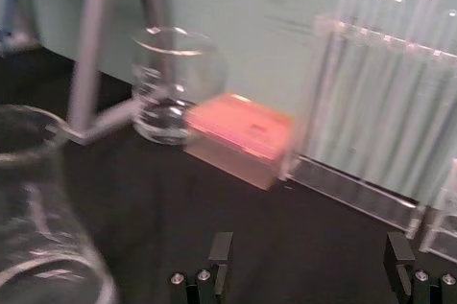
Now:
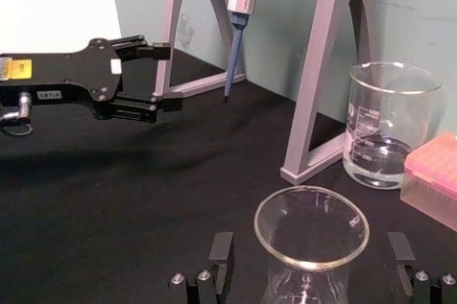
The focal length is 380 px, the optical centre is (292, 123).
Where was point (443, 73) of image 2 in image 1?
[224, 40]
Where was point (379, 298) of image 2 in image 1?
[148, 229]
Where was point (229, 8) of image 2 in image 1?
out of view
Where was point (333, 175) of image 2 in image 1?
[125, 136]
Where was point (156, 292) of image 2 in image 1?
out of view
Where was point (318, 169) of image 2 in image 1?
[109, 130]
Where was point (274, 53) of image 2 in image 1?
[69, 18]
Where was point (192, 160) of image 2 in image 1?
out of view
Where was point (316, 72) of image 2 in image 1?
[94, 31]
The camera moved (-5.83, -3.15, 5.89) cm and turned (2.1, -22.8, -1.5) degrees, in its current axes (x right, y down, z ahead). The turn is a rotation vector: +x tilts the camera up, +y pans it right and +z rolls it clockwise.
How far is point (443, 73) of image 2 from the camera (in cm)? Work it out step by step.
In image 1: (224, 40)
Lens distortion: small
Corrected for the turn = (224, 40) rotated by (-2.1, 22.8, 1.5) degrees = (379, 54)
Shift in x = 379 - 443 = -64 px
Pixels from centre = 379 - 292 = 87 px
Depth = (focal length · move right - pixels from centre · move ahead) / shift = (380 · (-5.83) - 87 · 5.89) / (-64) = (-2215.4 - 512.43) / (-64) = -2727.83 / (-64) = 42.6 cm
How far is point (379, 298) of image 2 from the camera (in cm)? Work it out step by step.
In image 1: (148, 229)
Lens distortion: small
Corrected for the turn = (148, 229) rotated by (-2.1, 22.8, 1.5) degrees = (302, 235)
Shift in x = 302 - 379 = -77 px
Pixels from centre = 302 - 292 = 10 px
Depth = (focal length · move right - pixels from centre · move ahead) / shift = (380 · (-5.83) - 10 · 5.89) / (-77) = (-2215.4 - 58.9) / (-77) = -2274.3 / (-77) = 29.5 cm
